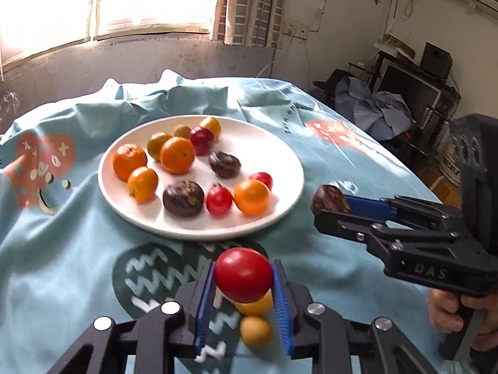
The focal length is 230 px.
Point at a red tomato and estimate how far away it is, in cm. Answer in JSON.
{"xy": [243, 278], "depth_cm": 10.3}
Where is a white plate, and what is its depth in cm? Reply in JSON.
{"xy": [272, 135], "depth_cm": 33.5}
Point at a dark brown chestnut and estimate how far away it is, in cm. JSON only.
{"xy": [331, 198], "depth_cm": 16.2}
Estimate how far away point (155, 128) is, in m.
0.32
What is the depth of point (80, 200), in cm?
21.5
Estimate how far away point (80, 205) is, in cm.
21.4
